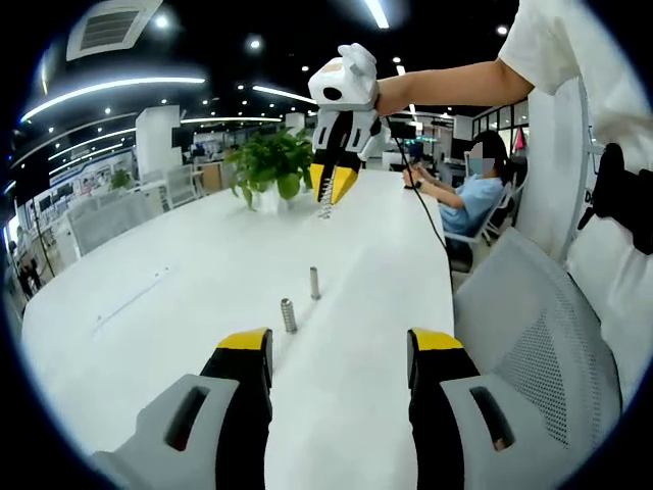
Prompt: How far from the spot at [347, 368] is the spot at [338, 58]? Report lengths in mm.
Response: Best guess: 372 millimeters.

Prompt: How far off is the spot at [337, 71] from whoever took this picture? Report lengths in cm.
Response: It's about 18.6 centimeters away.

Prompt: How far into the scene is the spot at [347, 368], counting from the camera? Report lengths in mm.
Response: It's about 230 millimeters away.

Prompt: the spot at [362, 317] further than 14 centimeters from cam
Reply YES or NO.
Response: YES.

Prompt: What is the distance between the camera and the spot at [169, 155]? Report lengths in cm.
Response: I'd estimate 388.8 centimeters.

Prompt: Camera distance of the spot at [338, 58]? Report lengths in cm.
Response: That's 18.9 centimeters.

